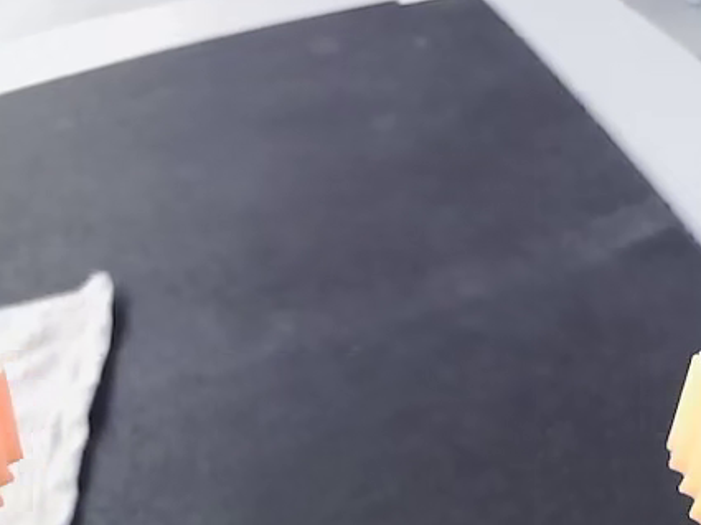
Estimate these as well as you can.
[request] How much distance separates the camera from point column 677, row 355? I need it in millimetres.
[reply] Roughly 385 mm.
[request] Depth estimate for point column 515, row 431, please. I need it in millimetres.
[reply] About 367 mm from the camera.
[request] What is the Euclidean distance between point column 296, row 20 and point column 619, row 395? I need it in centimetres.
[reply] Around 62.2 cm, point to point.
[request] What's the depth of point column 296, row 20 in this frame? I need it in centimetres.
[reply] Somewhere near 89.0 cm.
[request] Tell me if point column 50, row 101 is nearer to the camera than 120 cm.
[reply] Yes
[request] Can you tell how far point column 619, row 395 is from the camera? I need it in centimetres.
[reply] Roughly 37.3 cm from the viewpoint.
